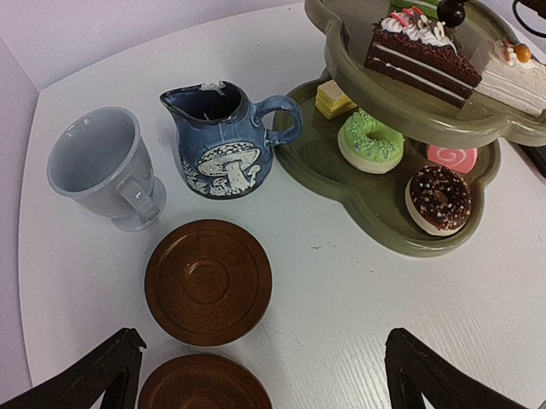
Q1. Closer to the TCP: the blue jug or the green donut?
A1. The blue jug

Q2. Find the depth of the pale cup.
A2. 9.3 inches

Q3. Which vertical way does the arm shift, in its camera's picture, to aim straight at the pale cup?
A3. Up

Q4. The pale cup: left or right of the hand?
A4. Left

